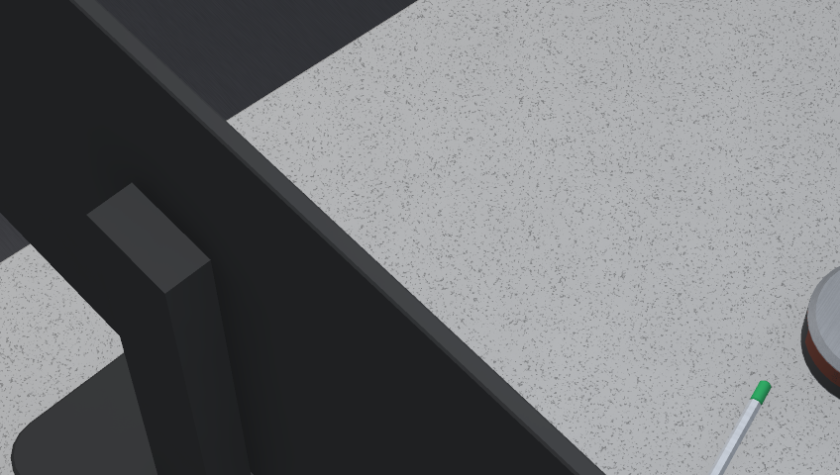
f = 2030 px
* **3D dist the spot at (300,469) to the spot at (675,397):** 0.27 m
* **viewer distance to the spot at (44,265):** 1.20 m
* **distance the spot at (689,25) to the spot at (682,239):** 0.16 m
